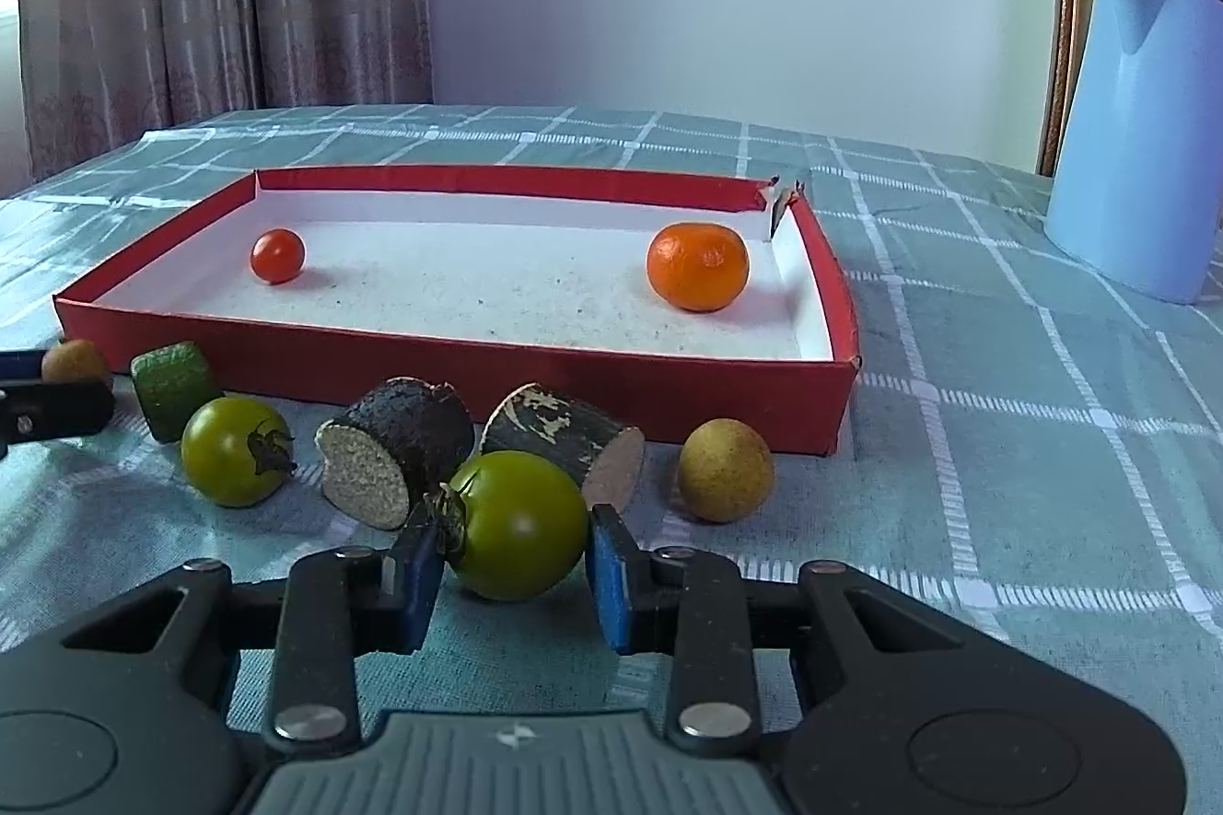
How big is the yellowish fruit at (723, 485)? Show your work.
Actual size: about 2.9 cm
Endpoints: (717, 524), (734, 420)
Apparent size = sqrt((734 - 717)^2 + (524 - 420)^2) = 105 px
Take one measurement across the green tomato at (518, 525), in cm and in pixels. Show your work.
Actual size: about 3.0 cm
Endpoints: (515, 450), (522, 600)
Apparent size = sqrt((522 - 515)^2 + (600 - 450)^2) = 150 px
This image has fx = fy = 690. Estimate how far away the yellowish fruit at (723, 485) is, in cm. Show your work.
Distance = focal length * actual size / apparent size = 690 * 2.9 / 105 = 19.1 cm
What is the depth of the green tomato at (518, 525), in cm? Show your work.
Distance = focal length * actual size / apparent size = 690 * 3.0 / 150 = 13.8 cm
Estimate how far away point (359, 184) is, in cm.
39.4
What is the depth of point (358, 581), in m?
0.094
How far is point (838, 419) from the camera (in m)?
0.201
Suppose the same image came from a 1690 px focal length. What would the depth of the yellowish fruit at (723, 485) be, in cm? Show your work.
Distance = focal length * actual size / apparent size = 1690 * 2.9 / 105 = 46.7 cm
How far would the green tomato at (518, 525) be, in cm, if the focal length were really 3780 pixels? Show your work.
Distance = focal length * actual size / apparent size = 3780 * 3.0 / 150 = 75.6 cm
